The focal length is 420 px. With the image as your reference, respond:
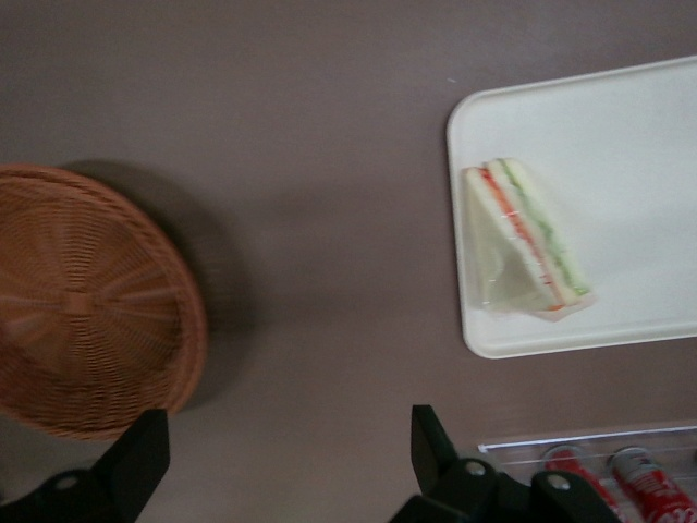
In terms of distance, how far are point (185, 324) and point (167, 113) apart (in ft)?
0.66

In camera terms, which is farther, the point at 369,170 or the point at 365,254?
the point at 365,254

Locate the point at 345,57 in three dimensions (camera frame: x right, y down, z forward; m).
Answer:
(-0.005, -0.186, 0.374)

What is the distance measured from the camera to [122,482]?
0.368 feet

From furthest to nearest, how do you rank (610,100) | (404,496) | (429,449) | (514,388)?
(404,496) > (514,388) > (610,100) > (429,449)

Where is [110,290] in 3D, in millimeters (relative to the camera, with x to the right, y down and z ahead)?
(-252, 24, 440)

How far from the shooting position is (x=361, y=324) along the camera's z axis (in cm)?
45.6

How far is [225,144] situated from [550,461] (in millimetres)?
500

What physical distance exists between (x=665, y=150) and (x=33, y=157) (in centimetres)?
60.2

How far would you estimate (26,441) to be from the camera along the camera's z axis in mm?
529

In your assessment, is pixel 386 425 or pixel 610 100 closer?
pixel 610 100

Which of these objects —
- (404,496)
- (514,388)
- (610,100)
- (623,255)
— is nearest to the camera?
(610,100)

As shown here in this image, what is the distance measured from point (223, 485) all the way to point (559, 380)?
1.403 feet

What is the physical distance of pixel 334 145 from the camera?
39.8cm

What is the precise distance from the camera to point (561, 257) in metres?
0.39

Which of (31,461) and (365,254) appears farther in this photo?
(31,461)

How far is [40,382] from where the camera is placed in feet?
1.56

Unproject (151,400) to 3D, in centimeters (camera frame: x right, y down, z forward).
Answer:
(-21.6, 14.4, 45.4)

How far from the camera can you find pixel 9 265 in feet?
1.43

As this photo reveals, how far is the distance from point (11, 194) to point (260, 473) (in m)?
0.41

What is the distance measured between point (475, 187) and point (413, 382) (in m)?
0.22

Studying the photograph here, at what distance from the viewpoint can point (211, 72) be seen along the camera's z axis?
383 mm

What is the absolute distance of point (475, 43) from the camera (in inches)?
14.37
